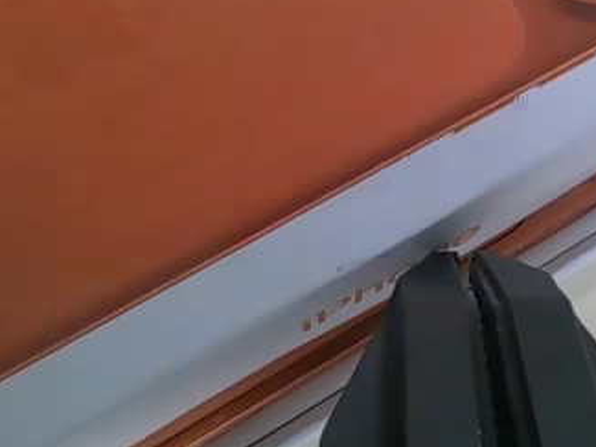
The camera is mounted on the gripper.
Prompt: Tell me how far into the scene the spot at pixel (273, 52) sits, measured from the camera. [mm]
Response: 96

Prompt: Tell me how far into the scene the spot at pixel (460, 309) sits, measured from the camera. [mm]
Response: 76

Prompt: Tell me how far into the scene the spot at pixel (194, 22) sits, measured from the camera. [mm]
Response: 98

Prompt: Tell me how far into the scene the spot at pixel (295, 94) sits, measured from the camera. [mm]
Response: 94

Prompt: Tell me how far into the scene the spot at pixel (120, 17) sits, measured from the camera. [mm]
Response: 98

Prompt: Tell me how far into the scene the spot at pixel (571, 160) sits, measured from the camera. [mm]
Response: 93

